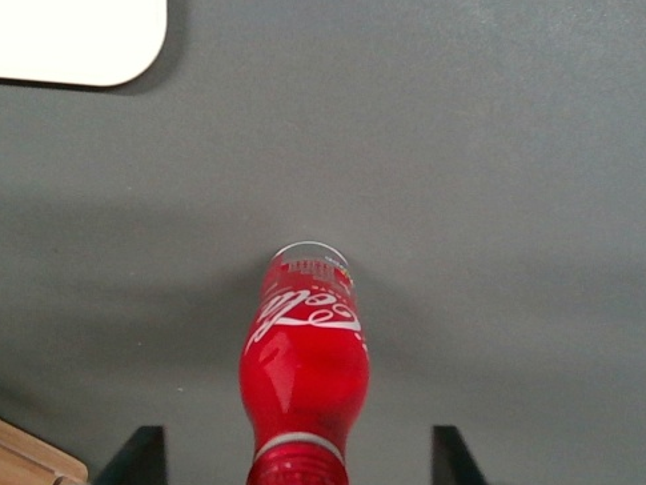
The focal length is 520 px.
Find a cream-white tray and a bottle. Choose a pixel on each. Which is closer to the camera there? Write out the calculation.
Cream-white tray: at (40, 11), depth ≈ 25.5 cm
Bottle: at (303, 385), depth ≈ 17.1 cm
Depths: 17.1 < 25.5
Answer: bottle
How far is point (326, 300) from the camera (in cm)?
21.5
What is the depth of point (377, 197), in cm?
29.3
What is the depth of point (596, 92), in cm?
27.9
